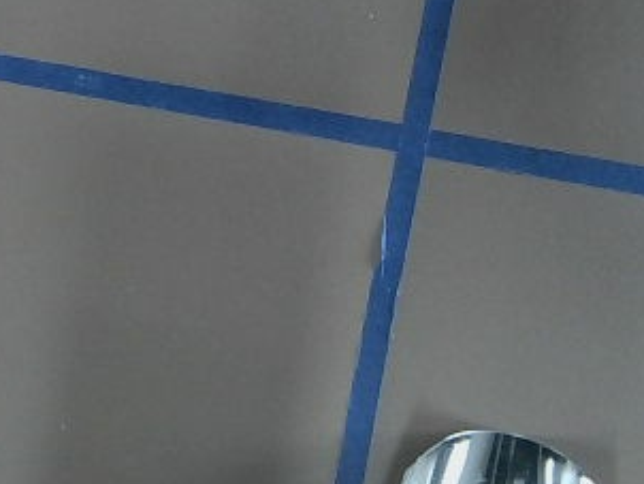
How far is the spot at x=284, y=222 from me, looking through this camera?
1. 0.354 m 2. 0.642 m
1

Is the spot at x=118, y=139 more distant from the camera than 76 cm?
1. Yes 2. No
2

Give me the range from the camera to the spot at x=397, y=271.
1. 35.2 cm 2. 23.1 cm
1

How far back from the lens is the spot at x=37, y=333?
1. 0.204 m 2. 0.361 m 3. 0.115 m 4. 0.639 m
2

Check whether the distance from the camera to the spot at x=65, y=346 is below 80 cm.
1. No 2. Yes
2

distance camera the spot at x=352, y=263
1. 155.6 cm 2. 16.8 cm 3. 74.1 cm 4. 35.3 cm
4

